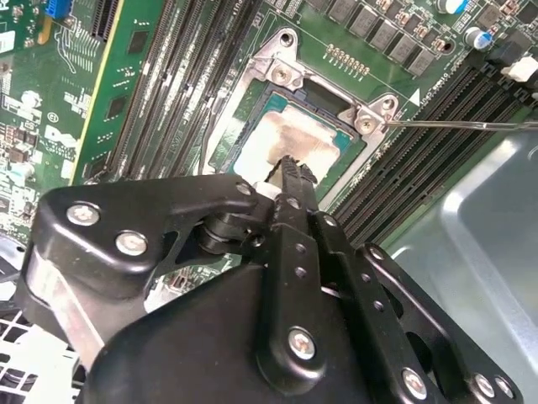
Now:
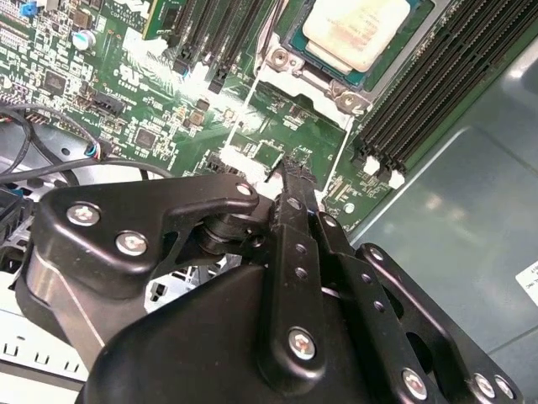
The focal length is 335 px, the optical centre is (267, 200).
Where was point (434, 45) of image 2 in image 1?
[370, 178]
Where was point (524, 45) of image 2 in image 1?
[459, 177]
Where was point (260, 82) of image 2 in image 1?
hidden
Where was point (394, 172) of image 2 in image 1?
hidden
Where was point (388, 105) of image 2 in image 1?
hidden
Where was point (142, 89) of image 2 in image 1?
hidden
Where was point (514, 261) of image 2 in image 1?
out of view
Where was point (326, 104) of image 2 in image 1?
hidden
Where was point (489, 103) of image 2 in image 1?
[428, 228]
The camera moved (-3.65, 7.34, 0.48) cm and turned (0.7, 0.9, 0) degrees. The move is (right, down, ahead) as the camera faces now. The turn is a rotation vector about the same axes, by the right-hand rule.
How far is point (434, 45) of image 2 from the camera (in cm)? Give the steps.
Match in image 1: (370, 178)
Lens distortion: small
Corrected for the turn = (370, 178) rotated by (-0.7, -0.9, 0) degrees = (364, 182)
Shift in y = 182 − 45 = 137 px
Pixels from centre = 182 − 200 = -18 px
Depth = (focal length × move down − pixels from centre × move ahead) / shift = (335 × 7.34 − (-18) × 0.48) / 137 = (2458.9 − (-8.64)) / 137 = 2467.54 / 137 = 18.0 cm
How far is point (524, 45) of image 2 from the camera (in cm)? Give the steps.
Match in image 1: (459, 177)
Lens distortion: small
Corrected for the turn = (459, 177) rotated by (-0.7, -0.9, 0) degrees = (452, 181)
Shift in y = 181 − 45 = 136 px
Pixels from centre = 181 − 200 = -19 px
Depth = (focal length × move down − pixels from centre × move ahead) / shift = (335 × 7.34 − (-19) × 0.48) / 136 = (2458.9 − (-9.12)) / 136 = 2468.02 / 136 = 18.1 cm
